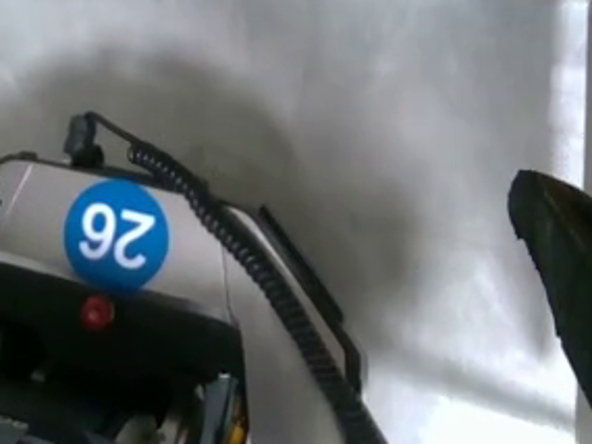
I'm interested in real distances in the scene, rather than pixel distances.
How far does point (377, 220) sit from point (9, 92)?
498 mm

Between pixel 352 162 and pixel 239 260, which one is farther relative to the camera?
pixel 352 162

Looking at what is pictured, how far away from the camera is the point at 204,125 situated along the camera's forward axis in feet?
2.71

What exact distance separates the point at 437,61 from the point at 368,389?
15.21 inches

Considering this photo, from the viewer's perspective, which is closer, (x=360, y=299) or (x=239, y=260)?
(x=239, y=260)

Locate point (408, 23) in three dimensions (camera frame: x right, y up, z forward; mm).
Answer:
(122, 222, 783)

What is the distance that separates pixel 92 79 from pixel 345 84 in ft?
1.04

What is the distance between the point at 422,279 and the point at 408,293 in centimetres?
2.4

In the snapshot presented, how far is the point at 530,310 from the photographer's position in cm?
79.7

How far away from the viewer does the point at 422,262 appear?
31.77 inches

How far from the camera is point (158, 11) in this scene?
0.82 metres

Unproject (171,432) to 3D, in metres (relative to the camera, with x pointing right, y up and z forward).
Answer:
(-0.105, -0.175, 0.567)

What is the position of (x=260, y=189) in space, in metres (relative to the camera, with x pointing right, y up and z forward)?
(-0.044, 0.039, 0.826)

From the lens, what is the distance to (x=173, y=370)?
0.60 m

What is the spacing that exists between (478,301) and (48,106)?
1.883 ft

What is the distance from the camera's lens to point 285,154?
32.18 inches

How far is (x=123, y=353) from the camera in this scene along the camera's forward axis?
59.8cm

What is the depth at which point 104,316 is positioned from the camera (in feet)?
1.96

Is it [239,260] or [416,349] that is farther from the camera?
[416,349]

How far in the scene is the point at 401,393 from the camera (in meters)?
0.83

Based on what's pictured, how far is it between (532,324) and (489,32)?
12.76 inches
